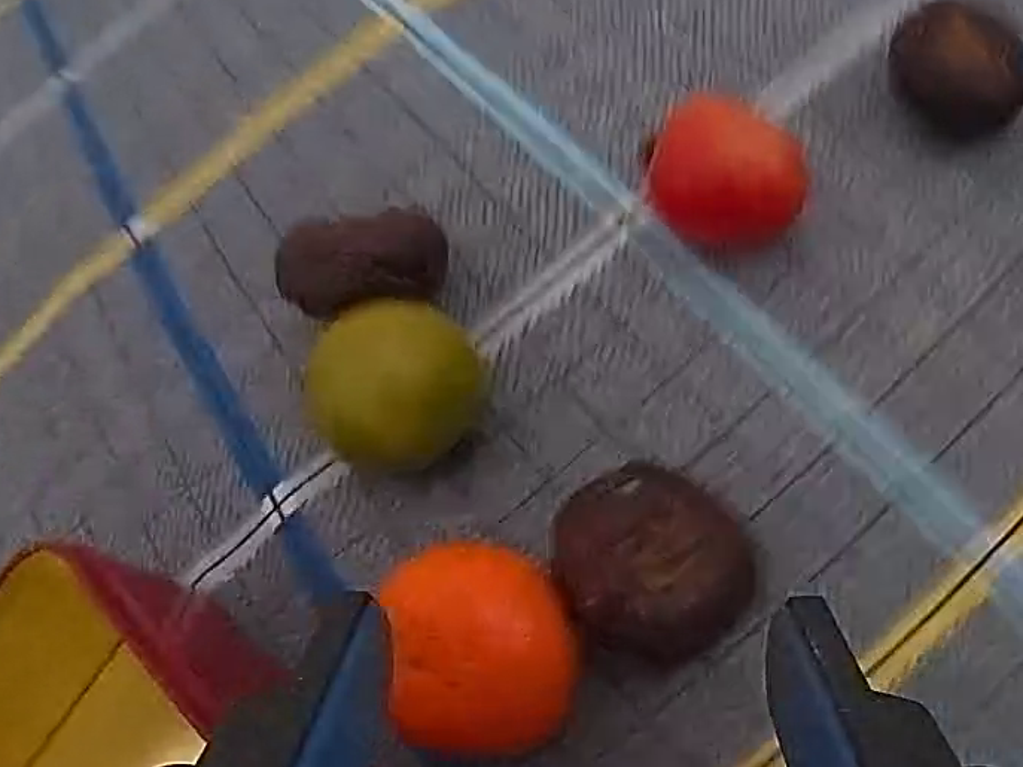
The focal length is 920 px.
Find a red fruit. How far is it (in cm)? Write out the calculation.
Pixel: (722, 176)
Endpoints: (657, 135), (793, 221)
Apparent span = √((793 - 657)² + (221 - 135)²) = 161 px
Physical span ≈ 3.4 cm
Distance from the camera = focal length × physical span / apparent span = 920 × 3.4 / 161 = 19.4 cm
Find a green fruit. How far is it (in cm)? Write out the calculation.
Pixel: (392, 371)
Endpoints: (306, 385), (484, 385)
Apparent span = 484 - 306 = 178 px
Physical span ≈ 3.7 cm
Distance from the camera = focal length × physical span / apparent span = 920 × 3.7 / 178 = 19.1 cm
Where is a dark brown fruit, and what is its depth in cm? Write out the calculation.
Pixel: (657, 574)
Endpoints: (576, 491), (721, 636)
Apparent span = √((721 - 576)² + (636 - 491)²) = 205 px
Physical span ≈ 3.8 cm
Distance from the camera = focal length × physical span / apparent span = 920 × 3.8 / 205 = 17.1 cm
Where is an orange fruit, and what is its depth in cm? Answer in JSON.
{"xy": [483, 647], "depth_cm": 15.0}
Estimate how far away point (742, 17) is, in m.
0.232
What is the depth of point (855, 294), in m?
0.193
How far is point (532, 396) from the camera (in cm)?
20.2
